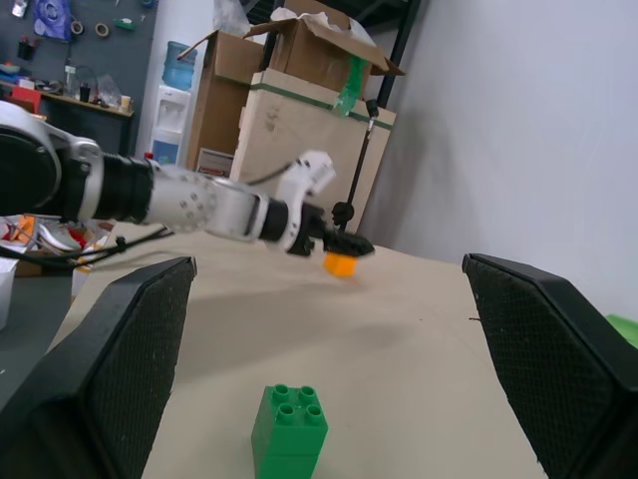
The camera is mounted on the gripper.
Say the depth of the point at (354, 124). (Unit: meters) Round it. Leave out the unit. 1.17
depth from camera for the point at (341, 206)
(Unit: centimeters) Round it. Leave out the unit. 113
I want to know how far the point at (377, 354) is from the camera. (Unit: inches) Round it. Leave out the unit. 15
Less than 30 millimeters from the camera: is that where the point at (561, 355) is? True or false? false
